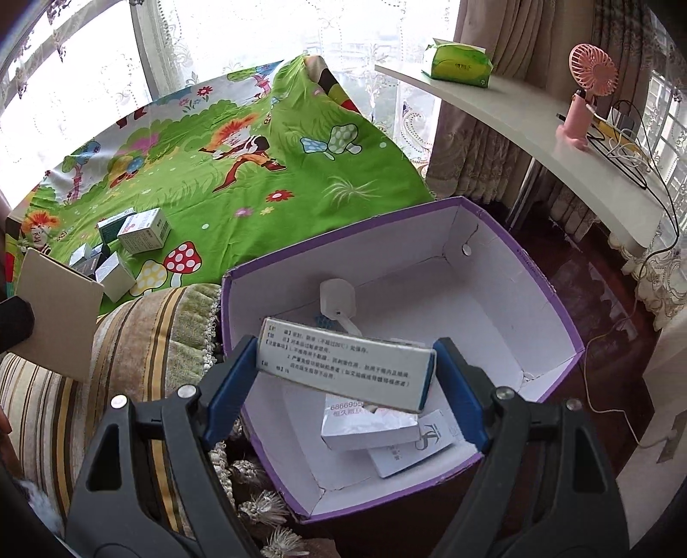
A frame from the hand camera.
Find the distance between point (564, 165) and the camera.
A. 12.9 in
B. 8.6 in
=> B
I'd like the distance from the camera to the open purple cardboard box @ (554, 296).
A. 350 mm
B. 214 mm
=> B
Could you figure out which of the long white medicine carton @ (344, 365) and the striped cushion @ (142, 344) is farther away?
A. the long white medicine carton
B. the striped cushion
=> B
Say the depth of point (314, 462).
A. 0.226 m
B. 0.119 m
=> A
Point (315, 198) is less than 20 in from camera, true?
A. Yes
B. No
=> A
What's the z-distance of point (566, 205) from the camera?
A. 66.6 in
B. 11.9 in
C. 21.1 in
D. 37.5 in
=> D
